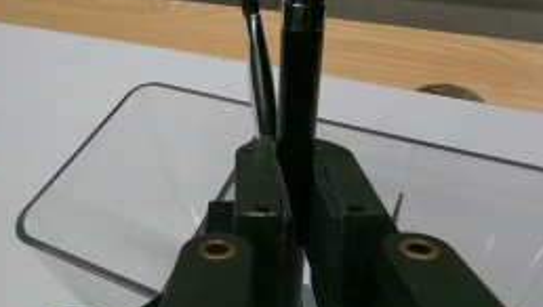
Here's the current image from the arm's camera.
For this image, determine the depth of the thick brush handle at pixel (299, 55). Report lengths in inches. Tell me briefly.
Close to 3.3 in.
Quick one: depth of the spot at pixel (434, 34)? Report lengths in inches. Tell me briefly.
About 13.7 in from the camera.
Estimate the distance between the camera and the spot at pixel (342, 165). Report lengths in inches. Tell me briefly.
The spot at pixel (342, 165) sits about 3.7 in away.
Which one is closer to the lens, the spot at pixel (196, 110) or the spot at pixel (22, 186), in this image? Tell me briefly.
The spot at pixel (196, 110) is closer.
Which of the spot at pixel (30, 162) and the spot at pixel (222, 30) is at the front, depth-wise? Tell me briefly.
The spot at pixel (30, 162) is closer.
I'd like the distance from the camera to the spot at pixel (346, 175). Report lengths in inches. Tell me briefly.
The spot at pixel (346, 175) sits about 3.5 in away.
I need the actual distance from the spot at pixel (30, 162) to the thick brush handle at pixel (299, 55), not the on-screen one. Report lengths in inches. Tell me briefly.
Close to 9.3 in.
